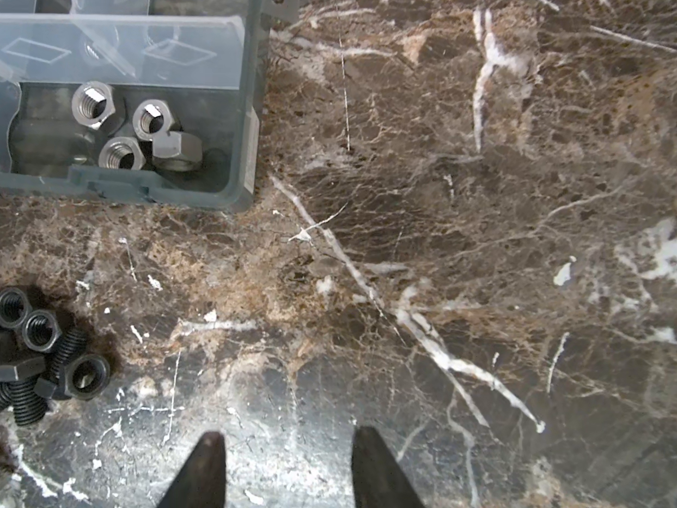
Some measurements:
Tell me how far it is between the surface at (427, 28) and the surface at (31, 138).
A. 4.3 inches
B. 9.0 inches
B
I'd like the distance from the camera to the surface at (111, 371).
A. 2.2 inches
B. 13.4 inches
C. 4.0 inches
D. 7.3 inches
D
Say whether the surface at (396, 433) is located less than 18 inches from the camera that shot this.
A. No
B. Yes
B
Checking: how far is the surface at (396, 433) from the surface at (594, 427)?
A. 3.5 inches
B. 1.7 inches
A
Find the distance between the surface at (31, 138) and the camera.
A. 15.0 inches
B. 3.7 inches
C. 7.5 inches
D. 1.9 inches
C
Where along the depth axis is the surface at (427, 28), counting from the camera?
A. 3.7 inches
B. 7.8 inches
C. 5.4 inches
B
